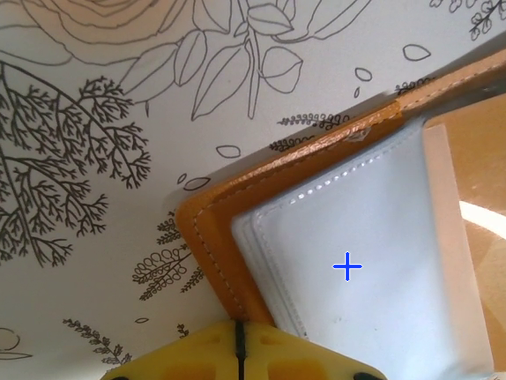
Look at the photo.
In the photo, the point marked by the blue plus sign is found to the right of the gripper.
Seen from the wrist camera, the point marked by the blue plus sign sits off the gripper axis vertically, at 20 mm up.
